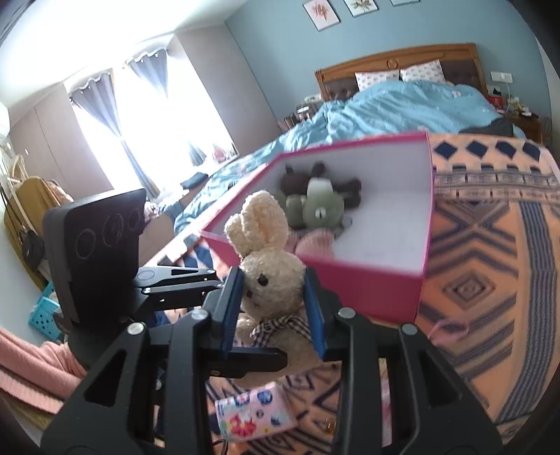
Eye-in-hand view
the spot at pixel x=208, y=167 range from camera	2.56 m
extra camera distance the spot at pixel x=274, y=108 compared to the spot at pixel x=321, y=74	0.84 m
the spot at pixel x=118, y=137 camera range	1.81 m
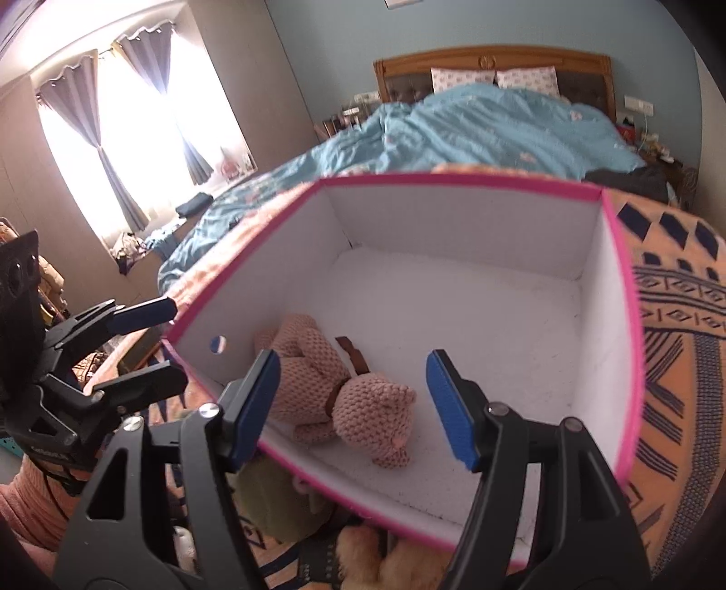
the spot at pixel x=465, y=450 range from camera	0.06 m
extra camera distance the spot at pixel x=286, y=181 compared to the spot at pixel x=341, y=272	0.75 m
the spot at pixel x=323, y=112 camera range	2.42 m
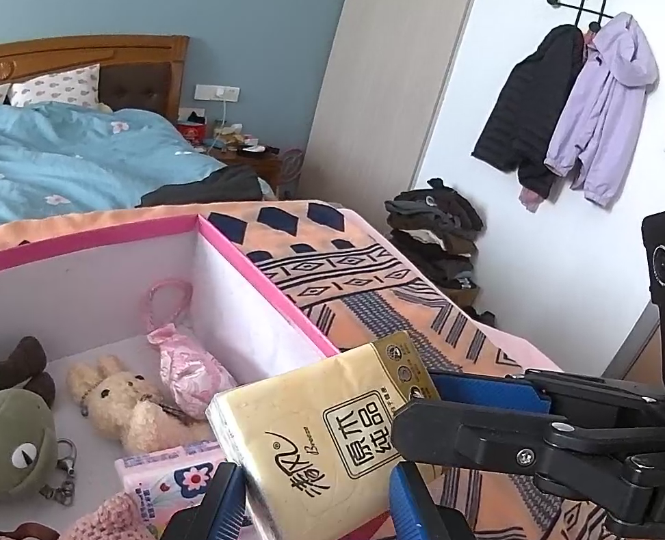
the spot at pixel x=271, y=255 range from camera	0.49 m
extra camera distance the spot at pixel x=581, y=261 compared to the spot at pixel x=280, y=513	1.24 m
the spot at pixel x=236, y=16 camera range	1.89 m
